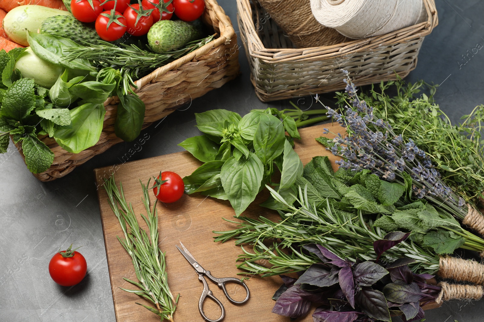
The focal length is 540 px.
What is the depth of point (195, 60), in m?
0.522
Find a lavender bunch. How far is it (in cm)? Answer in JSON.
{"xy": [389, 154], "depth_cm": 48.5}
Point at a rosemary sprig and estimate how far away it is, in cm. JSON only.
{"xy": [130, 58], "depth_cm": 50.3}
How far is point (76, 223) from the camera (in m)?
0.560
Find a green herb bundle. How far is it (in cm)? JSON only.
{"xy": [244, 153], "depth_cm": 50.5}
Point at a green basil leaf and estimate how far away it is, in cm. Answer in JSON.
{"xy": [57, 50], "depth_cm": 48.6}
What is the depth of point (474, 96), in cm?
62.4
